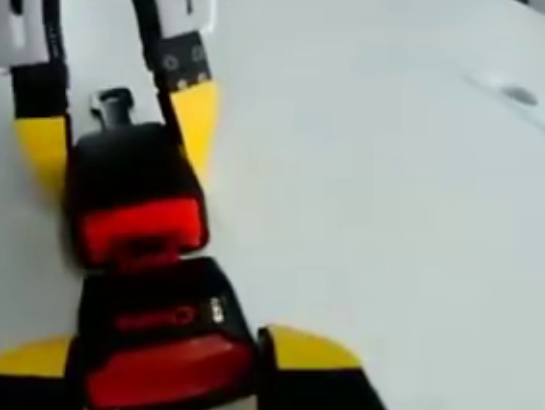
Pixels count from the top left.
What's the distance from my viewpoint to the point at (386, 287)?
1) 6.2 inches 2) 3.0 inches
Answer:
1)
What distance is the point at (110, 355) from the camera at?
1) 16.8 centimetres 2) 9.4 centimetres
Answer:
2)
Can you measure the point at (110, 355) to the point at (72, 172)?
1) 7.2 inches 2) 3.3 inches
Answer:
2)
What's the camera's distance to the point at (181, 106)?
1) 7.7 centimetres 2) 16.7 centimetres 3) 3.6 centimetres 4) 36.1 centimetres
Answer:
2)
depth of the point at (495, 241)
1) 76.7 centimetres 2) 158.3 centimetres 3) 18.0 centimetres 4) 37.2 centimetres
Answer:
3)
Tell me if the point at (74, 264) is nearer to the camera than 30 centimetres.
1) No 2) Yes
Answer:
2)
